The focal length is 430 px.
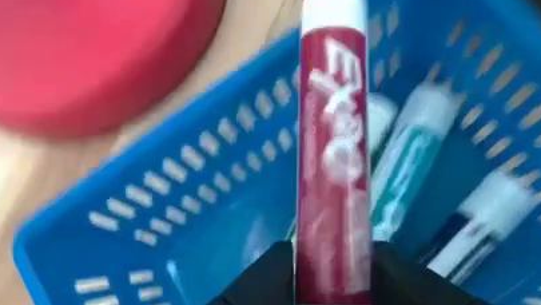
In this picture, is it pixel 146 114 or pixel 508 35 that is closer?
pixel 508 35

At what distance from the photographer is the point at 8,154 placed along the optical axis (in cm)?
20.0

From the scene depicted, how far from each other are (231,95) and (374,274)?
0.207 feet

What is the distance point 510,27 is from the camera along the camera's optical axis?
4.47 inches

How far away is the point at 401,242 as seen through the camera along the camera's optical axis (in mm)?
150

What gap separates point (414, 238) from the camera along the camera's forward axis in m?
0.15

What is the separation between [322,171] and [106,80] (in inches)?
4.29

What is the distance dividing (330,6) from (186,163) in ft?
0.21

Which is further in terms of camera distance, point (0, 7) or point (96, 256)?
point (0, 7)

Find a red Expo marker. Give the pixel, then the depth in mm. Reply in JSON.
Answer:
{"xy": [330, 171], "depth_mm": 97}

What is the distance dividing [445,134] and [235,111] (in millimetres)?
71

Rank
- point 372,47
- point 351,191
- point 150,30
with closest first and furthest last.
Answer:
point 351,191 < point 372,47 < point 150,30

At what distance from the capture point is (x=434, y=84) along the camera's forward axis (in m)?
0.15

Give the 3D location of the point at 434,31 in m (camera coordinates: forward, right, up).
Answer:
(0.139, 0.053, 0.039)

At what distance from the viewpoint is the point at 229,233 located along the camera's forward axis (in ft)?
0.55

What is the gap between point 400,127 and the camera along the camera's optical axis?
145mm

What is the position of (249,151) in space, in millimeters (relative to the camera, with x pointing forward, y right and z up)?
(151, -7, 0)

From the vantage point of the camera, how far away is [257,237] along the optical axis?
164 millimetres
